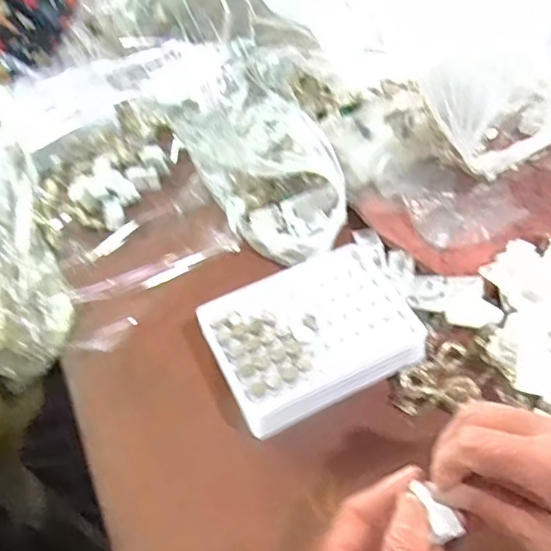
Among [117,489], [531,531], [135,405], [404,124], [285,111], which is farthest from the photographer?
[285,111]

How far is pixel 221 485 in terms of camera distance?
35.7cm

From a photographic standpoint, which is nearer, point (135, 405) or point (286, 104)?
point (135, 405)

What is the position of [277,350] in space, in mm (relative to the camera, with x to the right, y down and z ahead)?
(1, 50, 383)

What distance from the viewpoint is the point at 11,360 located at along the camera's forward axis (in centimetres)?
40.6

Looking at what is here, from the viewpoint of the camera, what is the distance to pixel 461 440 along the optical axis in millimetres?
260

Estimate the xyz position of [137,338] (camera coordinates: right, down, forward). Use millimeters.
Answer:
(-105, 48, 440)

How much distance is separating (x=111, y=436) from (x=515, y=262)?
0.307 m

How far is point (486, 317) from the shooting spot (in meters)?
0.416

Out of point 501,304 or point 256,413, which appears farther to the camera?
point 501,304

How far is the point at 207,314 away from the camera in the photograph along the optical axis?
408mm

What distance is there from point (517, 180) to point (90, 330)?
35.1cm

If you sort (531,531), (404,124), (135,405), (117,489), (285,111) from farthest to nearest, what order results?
(285,111) → (404,124) → (135,405) → (117,489) → (531,531)

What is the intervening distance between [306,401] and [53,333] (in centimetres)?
20.7

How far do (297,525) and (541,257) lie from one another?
0.250m

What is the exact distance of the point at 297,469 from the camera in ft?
1.186

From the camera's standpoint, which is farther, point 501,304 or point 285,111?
point 285,111

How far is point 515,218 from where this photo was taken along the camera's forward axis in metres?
0.447

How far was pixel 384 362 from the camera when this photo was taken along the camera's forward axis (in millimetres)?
383

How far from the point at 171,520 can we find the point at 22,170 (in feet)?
1.269

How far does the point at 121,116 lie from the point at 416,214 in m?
0.308

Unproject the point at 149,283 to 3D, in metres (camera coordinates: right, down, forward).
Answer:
(-0.102, 0.007, 0.469)

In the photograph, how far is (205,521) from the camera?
0.341 m
